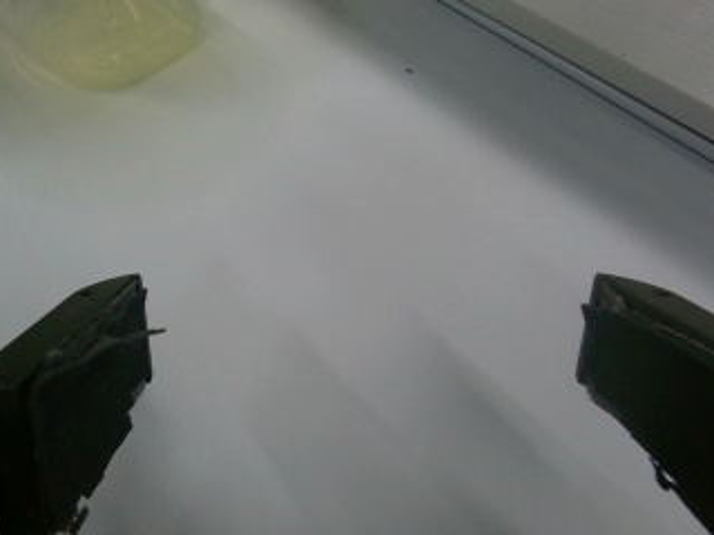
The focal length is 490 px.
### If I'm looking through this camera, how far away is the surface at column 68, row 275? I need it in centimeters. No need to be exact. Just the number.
14

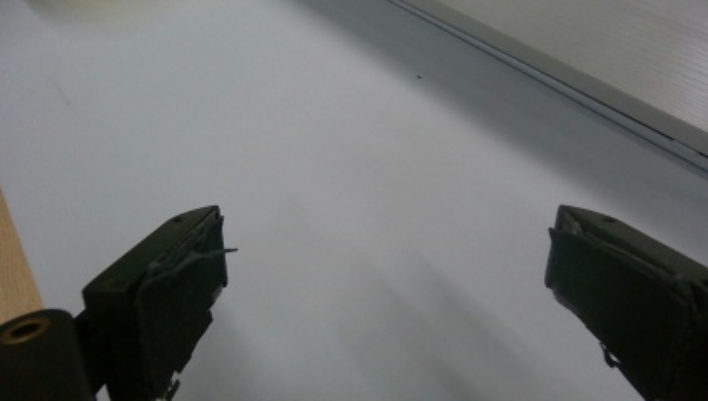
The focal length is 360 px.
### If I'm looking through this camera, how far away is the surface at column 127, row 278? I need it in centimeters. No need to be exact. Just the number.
6

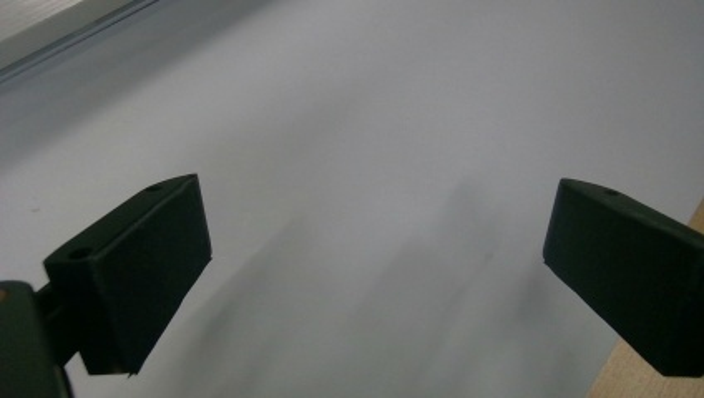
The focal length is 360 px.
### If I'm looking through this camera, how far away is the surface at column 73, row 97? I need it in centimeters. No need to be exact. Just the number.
15

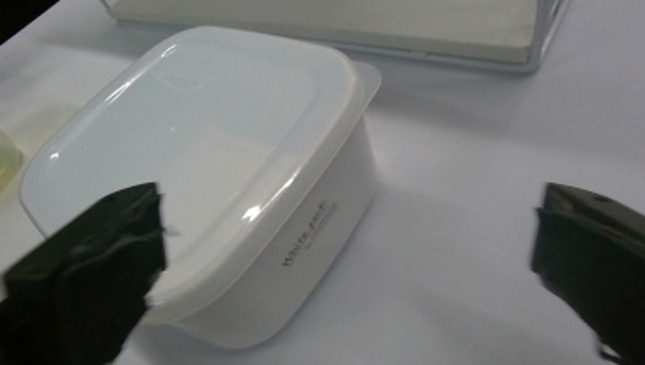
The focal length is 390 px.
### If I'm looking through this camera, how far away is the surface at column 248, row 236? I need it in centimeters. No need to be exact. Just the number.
11

